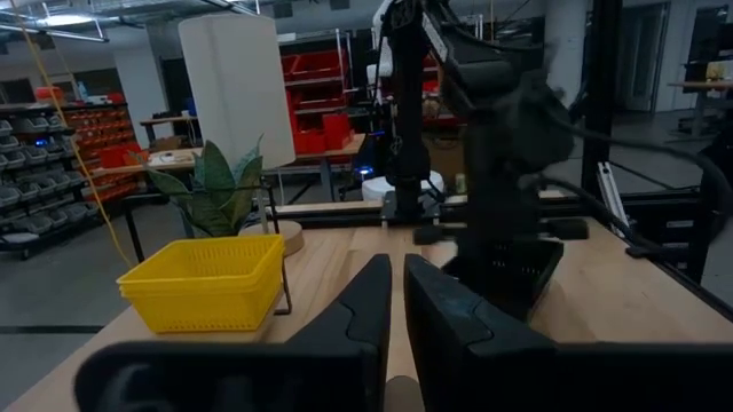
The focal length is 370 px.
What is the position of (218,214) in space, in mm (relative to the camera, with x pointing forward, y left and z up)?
(500, 204, -7)

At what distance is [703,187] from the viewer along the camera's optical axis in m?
0.754

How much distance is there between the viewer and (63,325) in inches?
82.76

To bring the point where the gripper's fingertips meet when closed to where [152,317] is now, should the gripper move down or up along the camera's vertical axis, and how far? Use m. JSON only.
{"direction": "down", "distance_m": 0.103}

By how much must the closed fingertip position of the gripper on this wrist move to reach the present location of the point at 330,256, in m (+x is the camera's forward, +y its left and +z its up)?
(0.579, 0.082, -0.069)

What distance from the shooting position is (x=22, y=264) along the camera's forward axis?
3041mm

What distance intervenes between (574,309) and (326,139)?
6.630 ft

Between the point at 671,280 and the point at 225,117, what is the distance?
0.714m

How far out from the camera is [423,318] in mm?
85

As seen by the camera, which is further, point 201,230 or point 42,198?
point 42,198

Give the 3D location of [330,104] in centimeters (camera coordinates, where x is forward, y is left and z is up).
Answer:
(414.1, 43.4, 116.9)

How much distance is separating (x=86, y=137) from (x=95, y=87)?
1185 millimetres

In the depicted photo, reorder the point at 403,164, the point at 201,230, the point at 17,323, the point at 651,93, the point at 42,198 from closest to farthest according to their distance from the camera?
the point at 201,230 < the point at 403,164 < the point at 17,323 < the point at 42,198 < the point at 651,93

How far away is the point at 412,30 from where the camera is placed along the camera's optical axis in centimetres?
59.1

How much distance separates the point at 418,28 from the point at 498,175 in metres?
0.316

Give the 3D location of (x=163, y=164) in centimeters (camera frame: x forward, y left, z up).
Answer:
(255.7, 143.0, 31.3)

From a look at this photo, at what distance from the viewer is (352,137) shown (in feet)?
8.451

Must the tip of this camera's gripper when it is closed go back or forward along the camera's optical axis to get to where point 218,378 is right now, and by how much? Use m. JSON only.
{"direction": "back", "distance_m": 0.076}

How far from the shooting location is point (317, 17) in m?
4.352

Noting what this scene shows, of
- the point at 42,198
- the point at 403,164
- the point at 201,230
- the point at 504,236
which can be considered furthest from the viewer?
the point at 42,198

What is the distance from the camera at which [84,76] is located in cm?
454.4

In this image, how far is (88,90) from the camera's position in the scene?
4.577 meters

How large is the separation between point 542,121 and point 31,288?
3.472m

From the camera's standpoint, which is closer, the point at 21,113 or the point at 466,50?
the point at 466,50

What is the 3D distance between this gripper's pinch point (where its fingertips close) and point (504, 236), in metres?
0.305

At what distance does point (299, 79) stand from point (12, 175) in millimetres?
2887

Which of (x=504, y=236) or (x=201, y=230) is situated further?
(x=201, y=230)
